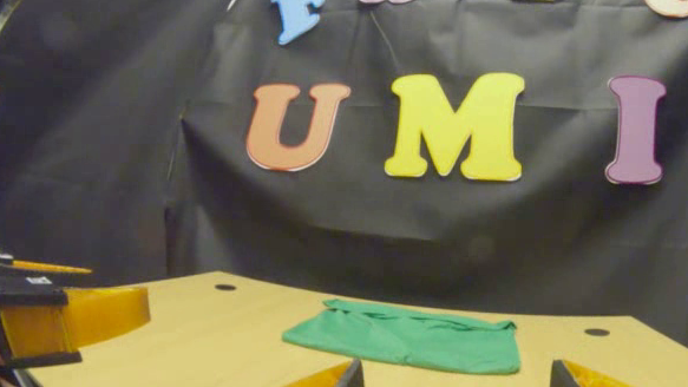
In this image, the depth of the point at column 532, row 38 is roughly 83.9 cm.
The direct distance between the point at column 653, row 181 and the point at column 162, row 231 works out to 136.5 cm.
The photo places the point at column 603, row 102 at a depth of 72.8 cm.
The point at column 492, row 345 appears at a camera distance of 55.6 cm.
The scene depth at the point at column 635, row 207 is 68.5 cm.
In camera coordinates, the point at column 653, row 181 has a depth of 65.9 cm.
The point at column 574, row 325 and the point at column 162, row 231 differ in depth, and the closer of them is the point at column 574, row 325.
